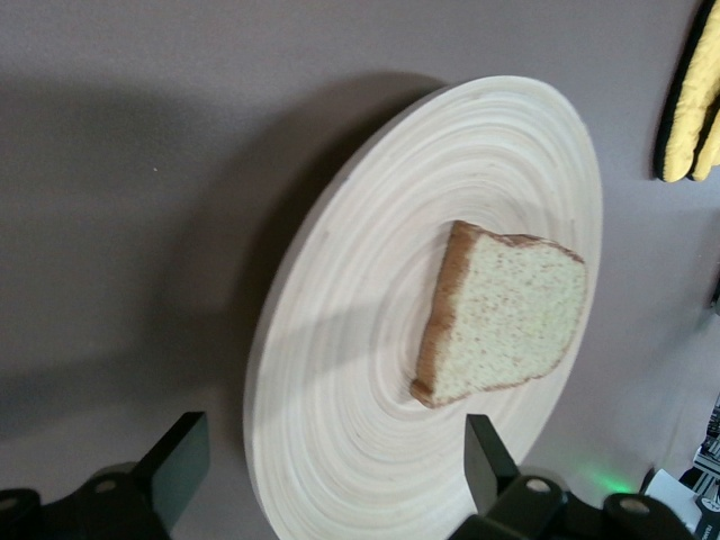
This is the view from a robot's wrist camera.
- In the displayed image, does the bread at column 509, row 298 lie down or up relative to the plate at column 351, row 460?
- up
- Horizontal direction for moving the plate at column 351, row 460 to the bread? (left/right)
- right
